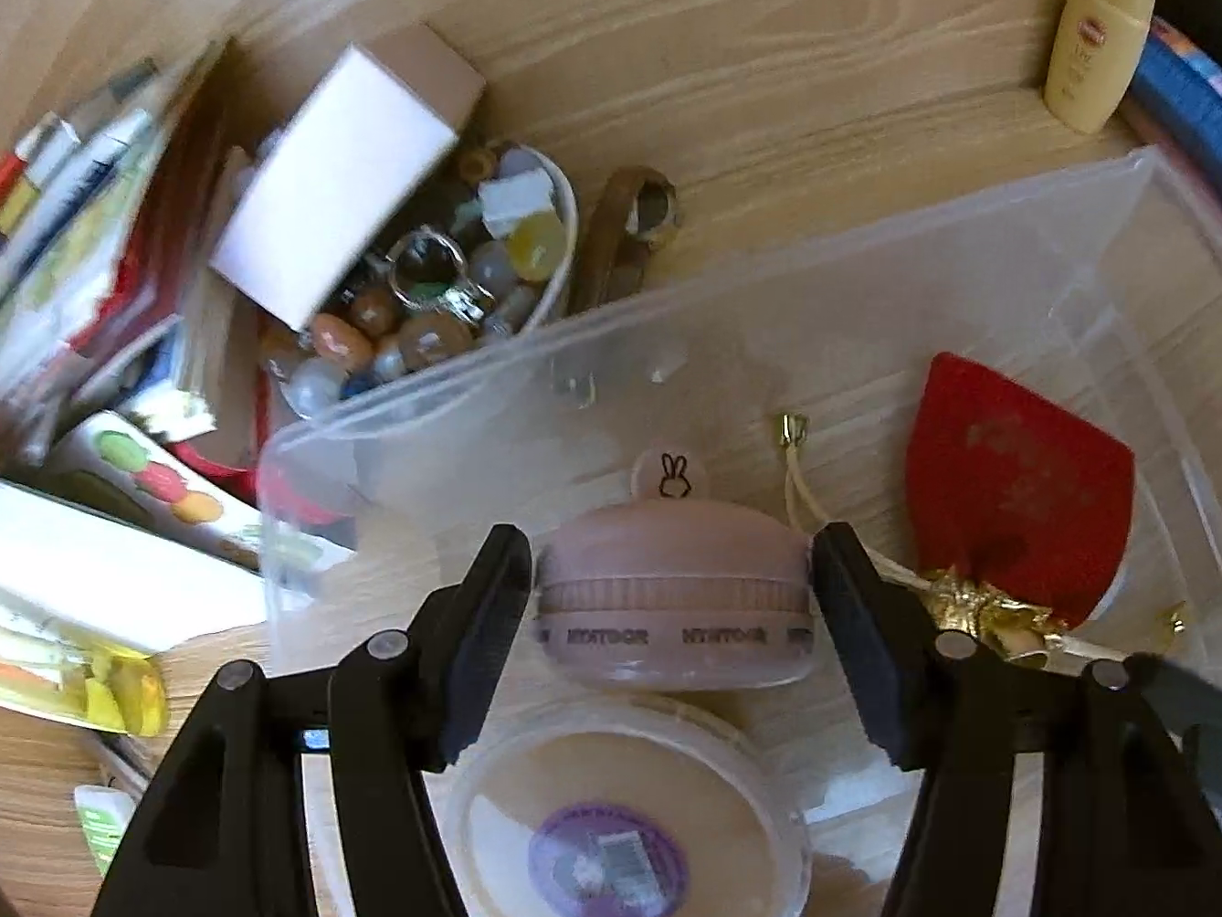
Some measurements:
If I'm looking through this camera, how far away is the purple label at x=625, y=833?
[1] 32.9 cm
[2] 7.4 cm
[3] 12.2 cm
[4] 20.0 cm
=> 2
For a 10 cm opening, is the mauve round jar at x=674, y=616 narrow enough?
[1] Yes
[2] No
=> 1
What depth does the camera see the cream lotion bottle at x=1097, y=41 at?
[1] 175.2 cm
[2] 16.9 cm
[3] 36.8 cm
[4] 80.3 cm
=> 2
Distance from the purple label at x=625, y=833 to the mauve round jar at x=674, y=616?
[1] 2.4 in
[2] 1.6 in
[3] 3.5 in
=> 2
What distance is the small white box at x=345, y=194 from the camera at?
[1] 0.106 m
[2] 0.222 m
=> 1
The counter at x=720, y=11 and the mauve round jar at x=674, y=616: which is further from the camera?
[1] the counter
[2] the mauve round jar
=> 1
